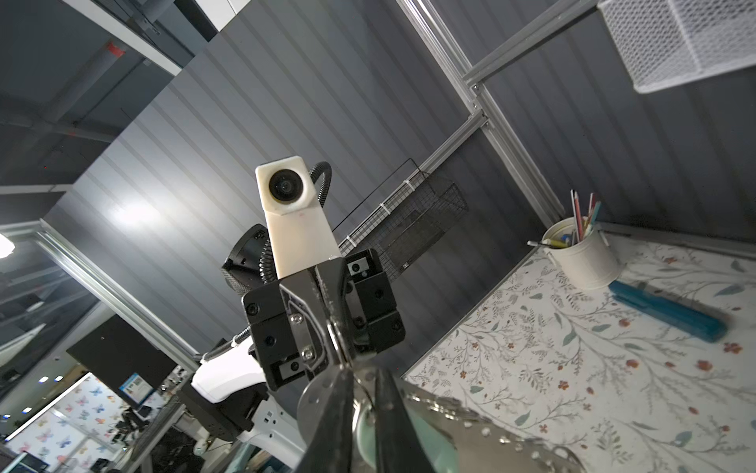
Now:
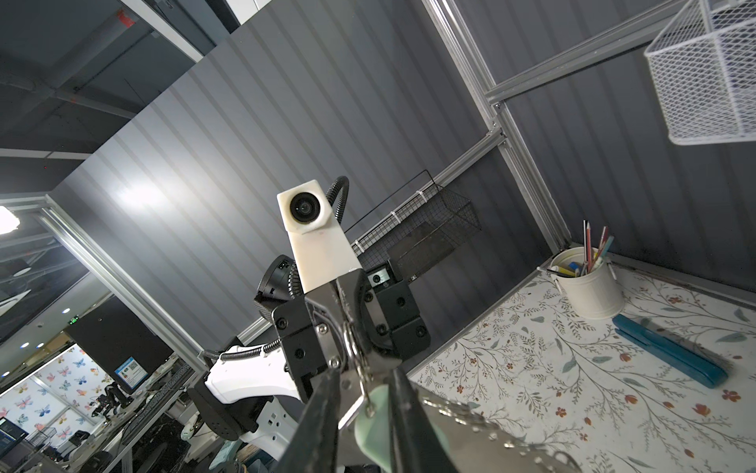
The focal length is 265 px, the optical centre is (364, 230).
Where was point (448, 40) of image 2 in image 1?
[421, 30]
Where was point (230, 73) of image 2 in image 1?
[208, 83]
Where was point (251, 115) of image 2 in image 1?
[232, 122]
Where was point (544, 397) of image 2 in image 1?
[546, 372]
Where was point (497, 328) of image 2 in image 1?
[496, 310]
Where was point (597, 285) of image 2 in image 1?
[589, 253]
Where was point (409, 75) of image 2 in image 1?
[385, 66]
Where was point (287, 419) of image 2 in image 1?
[285, 416]
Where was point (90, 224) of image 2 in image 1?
[85, 244]
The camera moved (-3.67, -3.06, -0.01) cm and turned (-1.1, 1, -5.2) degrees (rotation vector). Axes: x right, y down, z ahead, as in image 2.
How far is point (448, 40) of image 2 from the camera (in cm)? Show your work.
In image 1: (421, 30)
Lens distortion: small, but non-square pixels can throw off triangulation
Depth by eye: about 66.4 cm
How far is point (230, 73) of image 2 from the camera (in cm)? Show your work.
In image 1: (208, 83)
Lens distortion: small, but non-square pixels can throw off triangulation
Depth by eye: about 61.9 cm
